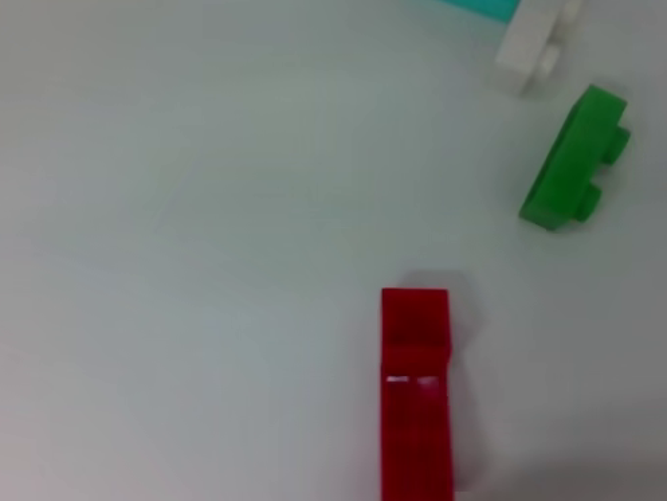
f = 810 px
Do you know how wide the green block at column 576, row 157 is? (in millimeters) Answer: Around 12 mm across.
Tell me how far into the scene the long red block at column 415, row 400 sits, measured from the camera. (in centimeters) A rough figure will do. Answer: Its depth is about 18 cm.
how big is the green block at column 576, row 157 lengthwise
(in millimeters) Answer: That's around 34 mm.
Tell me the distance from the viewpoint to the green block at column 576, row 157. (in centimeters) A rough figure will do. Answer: 19 cm or so.
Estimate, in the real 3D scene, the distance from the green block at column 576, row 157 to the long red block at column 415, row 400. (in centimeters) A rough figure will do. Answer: roughly 7 cm
